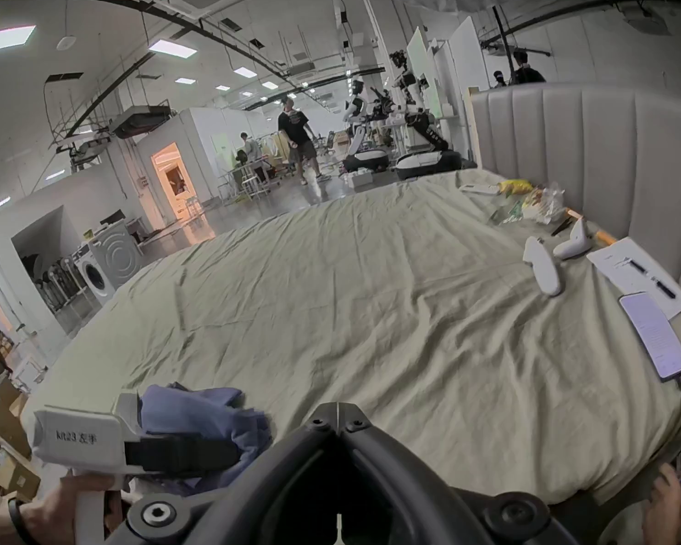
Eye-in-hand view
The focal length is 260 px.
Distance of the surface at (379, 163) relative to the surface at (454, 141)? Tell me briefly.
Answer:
About 4.0 ft, straight-line.
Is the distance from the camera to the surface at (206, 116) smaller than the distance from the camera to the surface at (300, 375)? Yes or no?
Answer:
No
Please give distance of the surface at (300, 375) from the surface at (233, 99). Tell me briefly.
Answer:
~27.6 ft
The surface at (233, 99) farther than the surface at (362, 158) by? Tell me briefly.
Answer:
Roughly 7.8 ft farther from the camera.
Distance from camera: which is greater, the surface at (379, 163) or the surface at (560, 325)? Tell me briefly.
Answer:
Farther: the surface at (379, 163)
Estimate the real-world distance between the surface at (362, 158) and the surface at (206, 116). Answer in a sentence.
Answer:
I get 17.8 ft.
